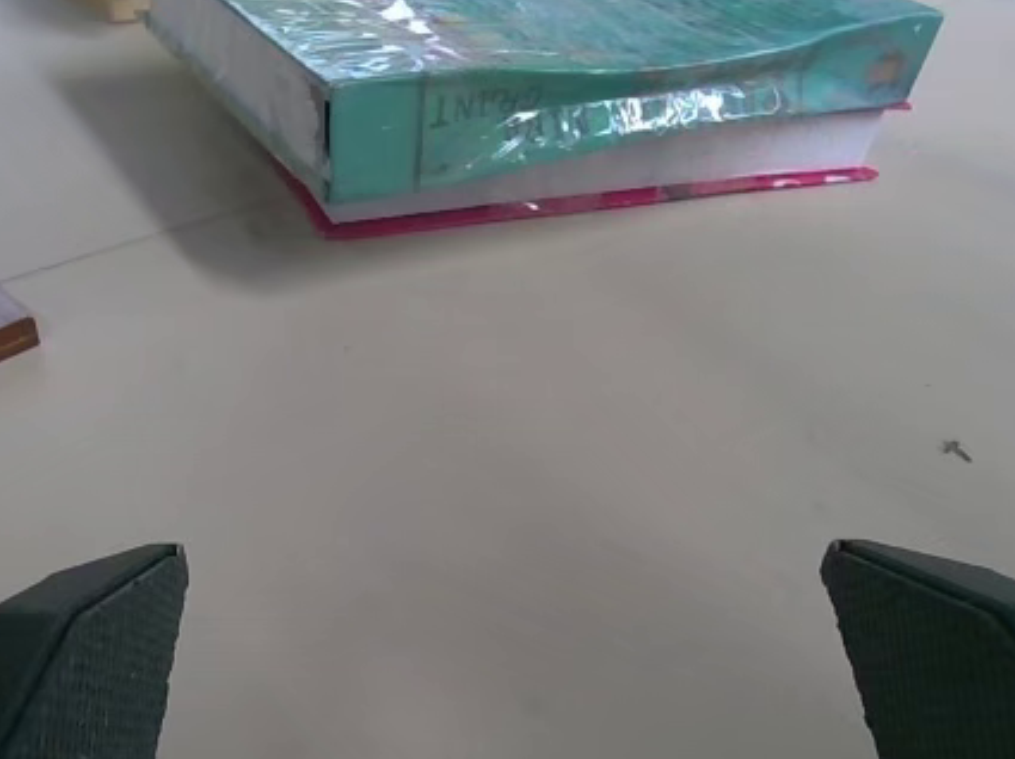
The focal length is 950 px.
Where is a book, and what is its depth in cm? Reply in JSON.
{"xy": [540, 46], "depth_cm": 27.1}
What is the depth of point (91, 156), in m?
0.296
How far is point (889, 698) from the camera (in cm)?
9.0
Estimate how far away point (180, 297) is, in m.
0.245
